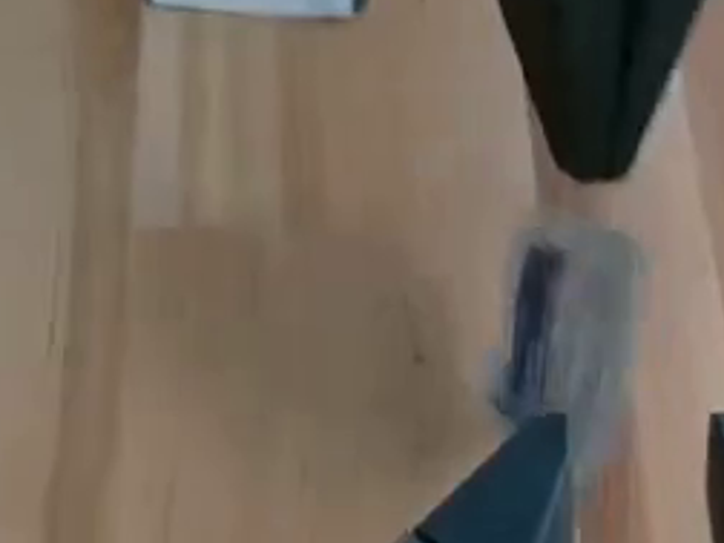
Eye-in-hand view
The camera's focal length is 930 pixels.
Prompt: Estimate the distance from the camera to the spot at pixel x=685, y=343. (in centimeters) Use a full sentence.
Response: Seen from the camera, the spot at pixel x=685, y=343 lies at a depth of 20.8 centimeters.

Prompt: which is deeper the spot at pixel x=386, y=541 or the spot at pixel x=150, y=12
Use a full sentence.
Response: Between the spot at pixel x=386, y=541 and the spot at pixel x=150, y=12, the greater distance from the camera belongs to the spot at pixel x=150, y=12.

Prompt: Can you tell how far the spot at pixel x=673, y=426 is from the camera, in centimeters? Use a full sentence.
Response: The estimated depth of the spot at pixel x=673, y=426 from the camera is 19.9 centimeters.

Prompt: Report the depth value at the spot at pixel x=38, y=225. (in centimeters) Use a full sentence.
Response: The range from the camera to the spot at pixel x=38, y=225 is 20.1 centimeters.

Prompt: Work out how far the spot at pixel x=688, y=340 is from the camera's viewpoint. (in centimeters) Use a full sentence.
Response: The depth at the spot at pixel x=688, y=340 is 20.8 centimeters.

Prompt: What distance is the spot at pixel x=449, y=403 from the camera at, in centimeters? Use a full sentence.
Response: From the lens, the spot at pixel x=449, y=403 is about 19.6 centimeters away.

